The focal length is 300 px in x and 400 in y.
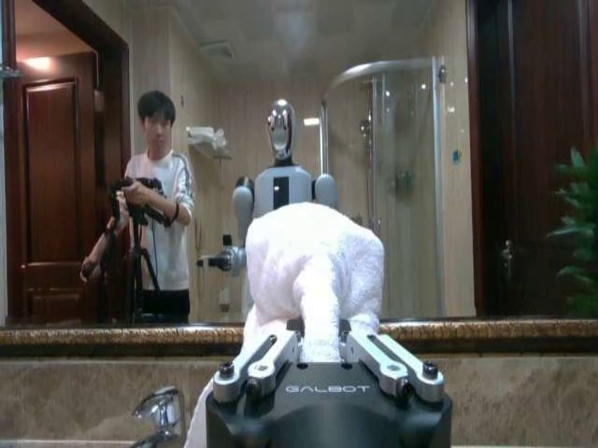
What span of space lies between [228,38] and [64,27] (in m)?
1.12

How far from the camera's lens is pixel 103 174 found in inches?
82.41

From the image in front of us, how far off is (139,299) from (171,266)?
0.22 metres

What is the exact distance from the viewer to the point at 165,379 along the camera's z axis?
615 mm

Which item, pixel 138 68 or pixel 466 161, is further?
pixel 138 68

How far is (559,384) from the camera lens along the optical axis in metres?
0.55

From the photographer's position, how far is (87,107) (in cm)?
206.1

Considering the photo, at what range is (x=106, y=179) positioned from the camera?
2098 millimetres

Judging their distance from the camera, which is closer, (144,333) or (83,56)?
(144,333)

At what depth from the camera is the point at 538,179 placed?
134.8 centimetres

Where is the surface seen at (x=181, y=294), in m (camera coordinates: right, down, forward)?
(-0.739, 0.310, 1.851)

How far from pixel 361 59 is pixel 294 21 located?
82.2cm

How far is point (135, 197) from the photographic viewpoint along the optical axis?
1.48m

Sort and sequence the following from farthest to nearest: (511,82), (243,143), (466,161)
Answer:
(243,143)
(466,161)
(511,82)

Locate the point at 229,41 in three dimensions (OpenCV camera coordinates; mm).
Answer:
(-617, -1194, 2568)

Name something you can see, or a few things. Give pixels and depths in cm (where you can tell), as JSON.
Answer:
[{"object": "towel", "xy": [312, 271], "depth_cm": 20.5}, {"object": "mirror", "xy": [420, 187]}]

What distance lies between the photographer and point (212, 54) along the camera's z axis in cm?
272.1

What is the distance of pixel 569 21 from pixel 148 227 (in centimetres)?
213.8
